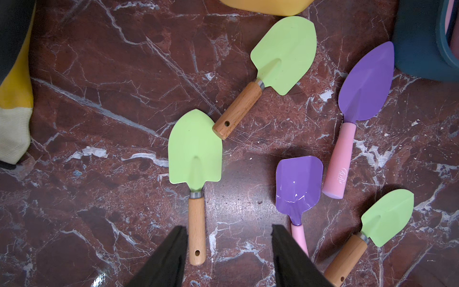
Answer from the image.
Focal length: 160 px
Question: Determine the left-right offset of the purple-bladed shovel near (365, 89) from the fingertips. In inches, please.
Answer: Just about 7.9 inches to the right.

Question: What lateral offset do the fingertips have to make up to be aligned with the small purple plastic shovel near (298, 171)? In inches, please.
Answer: Maybe 3.9 inches to the right.

Question: Give me the range from the camera to the light-green pointed-blade shovel near (195, 145). In inches, please.
Answer: Close to 8.9 inches.

Question: Need the left-right offset of the light-green pointed-blade shovel near (195, 145) wrt the fingertips. In inches, please.
Answer: About 1.8 inches to the left.

Question: Along the gripper's forward direction, how far do the fingertips have left to the purple-bladed shovel near (365, 89)? In inches, please.
Answer: 7.1 inches or so.

Question: Vertically, in the gripper's view, how far is the purple-bladed shovel near (365, 89) from the jaws' center line? In inches, please.
Answer: Just 1.9 inches up.

